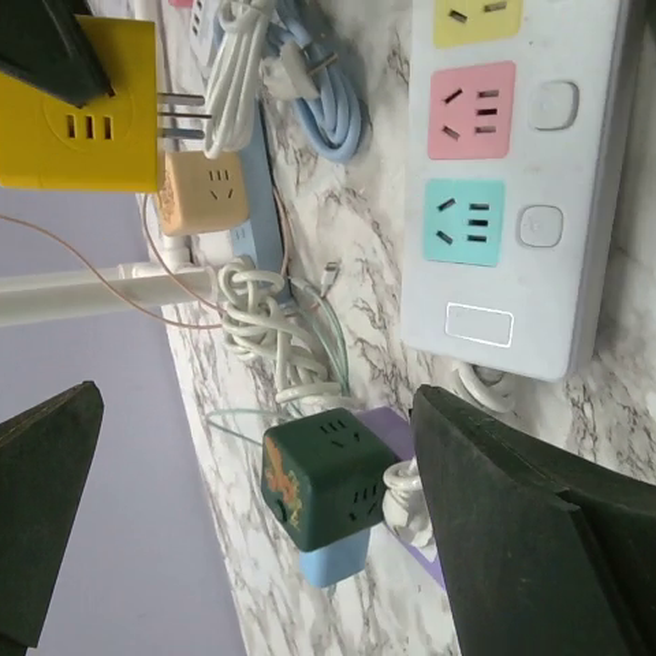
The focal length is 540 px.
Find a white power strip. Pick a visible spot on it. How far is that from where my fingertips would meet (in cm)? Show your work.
Where the fingertips would meet: at (258, 402), depth ≈ 14.9 cm
White power strip: at (521, 85), depth ≈ 19.3 cm
Ahead = object depth - fingertip depth = 19.3 - 14.9 = 4.4 cm
Right of the fingertips ≈ 9.4 cm
Down from the fingertips ≈ -11.0 cm
Straight-line distance = √(ahead² + right² + down²) = √(4.4² + 9.4² + (-11.0)²) = 15.1 cm
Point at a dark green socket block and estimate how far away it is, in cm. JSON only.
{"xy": [324, 461], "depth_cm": 29.3}
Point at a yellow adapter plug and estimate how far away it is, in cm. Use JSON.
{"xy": [51, 144], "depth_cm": 19.1}
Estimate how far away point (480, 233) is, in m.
0.22
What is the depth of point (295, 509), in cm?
29.3
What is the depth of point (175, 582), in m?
0.76
